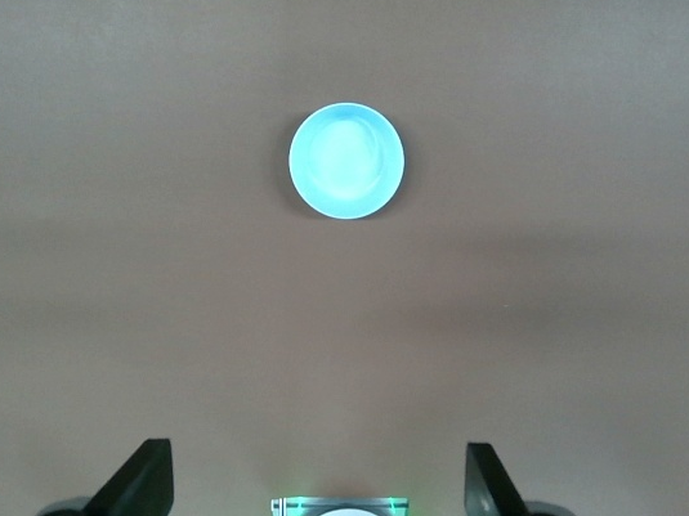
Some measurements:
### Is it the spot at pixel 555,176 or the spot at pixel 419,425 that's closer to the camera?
the spot at pixel 555,176

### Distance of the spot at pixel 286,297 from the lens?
~0.611 m

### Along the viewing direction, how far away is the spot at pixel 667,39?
~0.536 m

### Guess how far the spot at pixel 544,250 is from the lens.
~0.601 m

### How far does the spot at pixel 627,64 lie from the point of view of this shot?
~0.543 m

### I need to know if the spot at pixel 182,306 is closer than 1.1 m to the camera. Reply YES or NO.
YES

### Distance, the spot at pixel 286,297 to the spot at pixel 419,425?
~0.253 m

